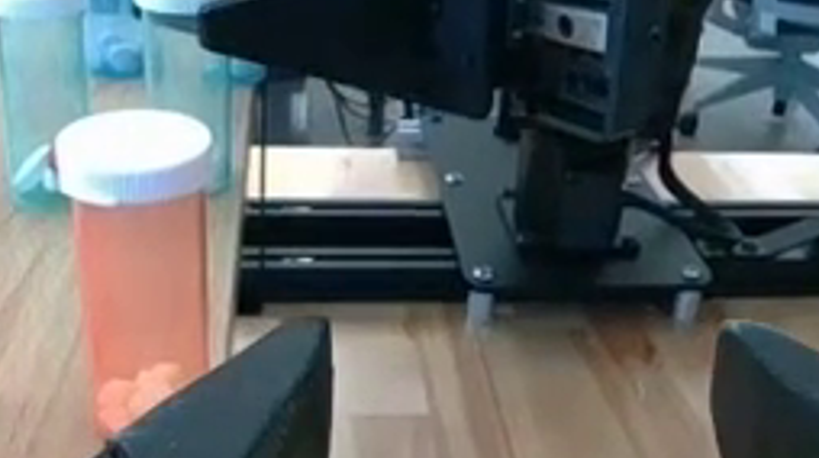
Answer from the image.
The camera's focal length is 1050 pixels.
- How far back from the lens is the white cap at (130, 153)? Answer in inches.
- 6.9 inches
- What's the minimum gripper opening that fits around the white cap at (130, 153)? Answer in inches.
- 1.0 inches
